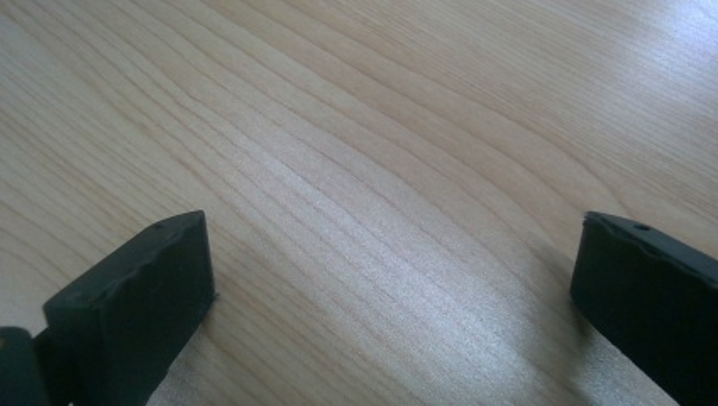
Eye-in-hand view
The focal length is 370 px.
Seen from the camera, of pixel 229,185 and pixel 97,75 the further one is pixel 97,75.
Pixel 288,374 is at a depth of 90 mm.
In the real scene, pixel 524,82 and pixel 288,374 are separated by 120 mm, point to point.
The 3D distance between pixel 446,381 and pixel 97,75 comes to 153 mm.
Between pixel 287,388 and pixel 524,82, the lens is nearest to pixel 287,388.
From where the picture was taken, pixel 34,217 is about 109 mm away.
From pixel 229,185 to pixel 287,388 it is 60 mm.
